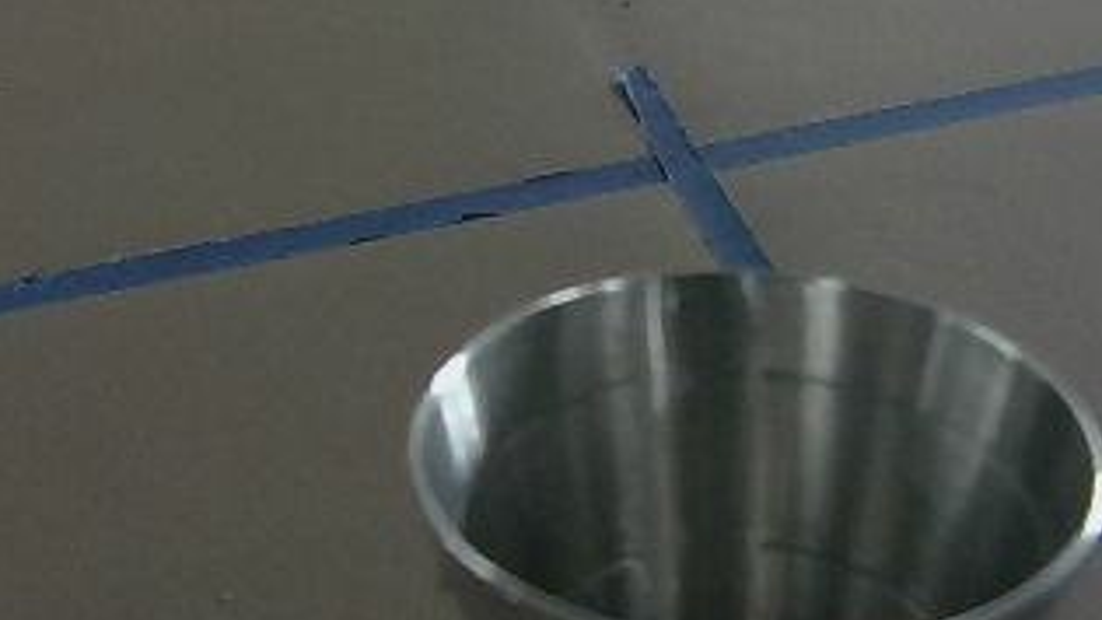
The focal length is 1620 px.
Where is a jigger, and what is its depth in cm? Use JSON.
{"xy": [760, 523], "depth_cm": 18.0}
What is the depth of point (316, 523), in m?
0.268
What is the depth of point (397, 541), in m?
0.265
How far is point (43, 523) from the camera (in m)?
0.269
